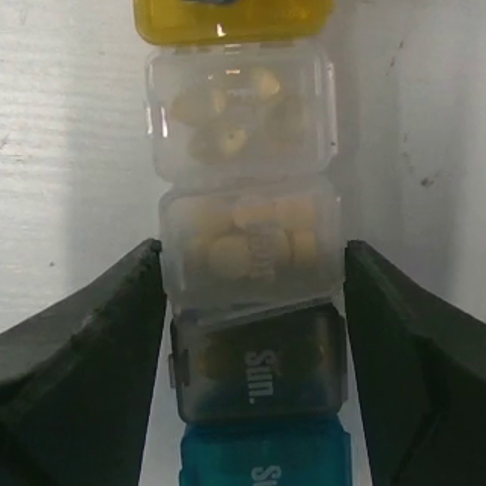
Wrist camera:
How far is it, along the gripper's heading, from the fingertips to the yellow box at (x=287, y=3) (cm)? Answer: About 2.3 cm.
